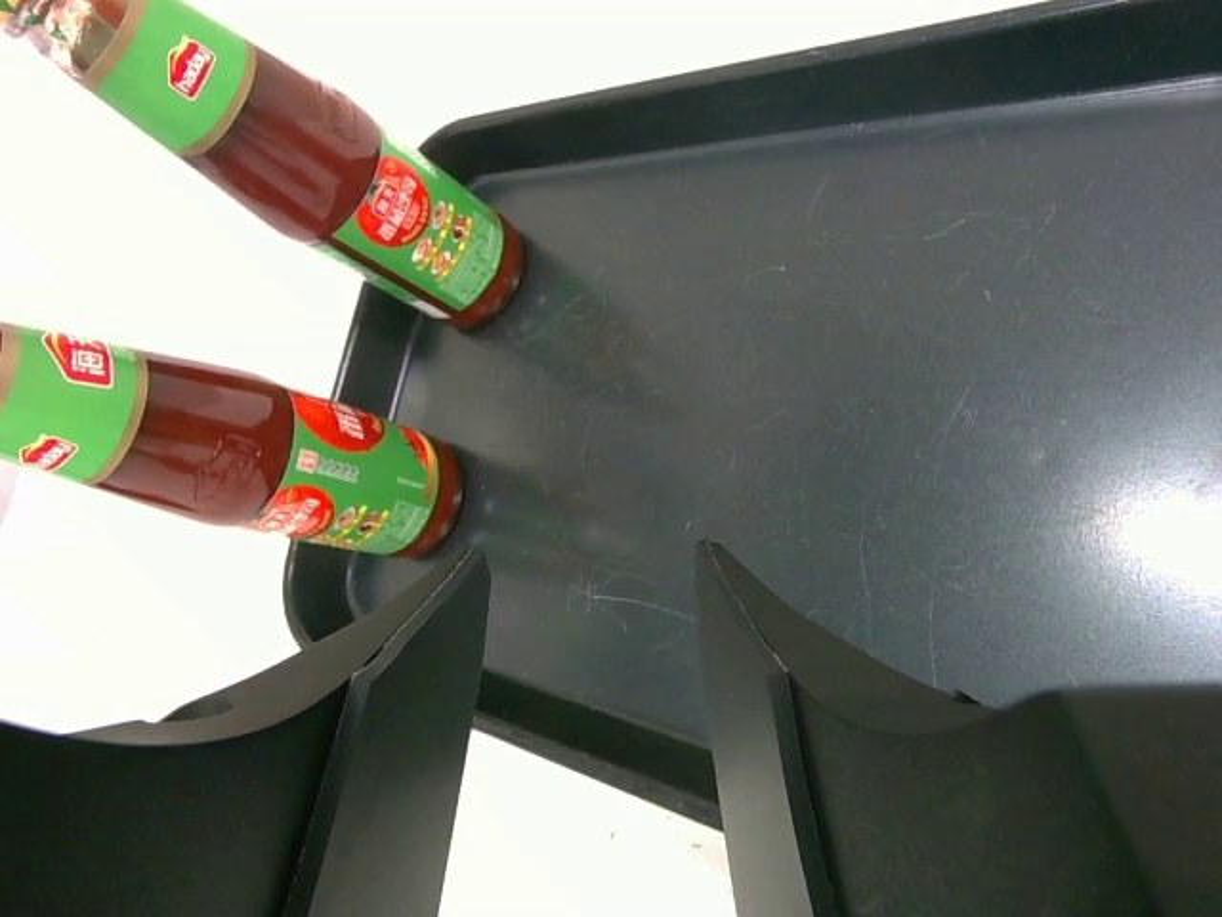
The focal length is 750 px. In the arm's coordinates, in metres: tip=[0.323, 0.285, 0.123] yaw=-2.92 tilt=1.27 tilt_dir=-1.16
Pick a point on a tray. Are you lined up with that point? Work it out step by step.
Tray: at (863, 319)
Going straight down, the gripper lands at: (774, 620)
Offset right in the picture ≈ 0.039 m
Offset up in the picture ≈ 0.091 m
Picture right, in the arm's axes = (cos(yaw), sin(yaw)) = (cos(-2.92), sin(-2.92)) = (-0.976, -0.220)
Picture up, in the arm's axes = (-sin(yaw), cos(yaw)) = (0.220, -0.976)
Move = offset right × picture right + offset up × picture up = 0.039 × (-0.976, -0.220) + 0.091 × (0.220, -0.976) = (-0.018, -0.097) m
Target = tip + move = (0.323, 0.285) + (-0.018, -0.097) = (0.305, 0.188) m
Length of the move = √((-0.018)² + (-0.097)²) = 0.099 m
Lined up (within 0.02 m)? 0.099 ≥ 0.02, so no
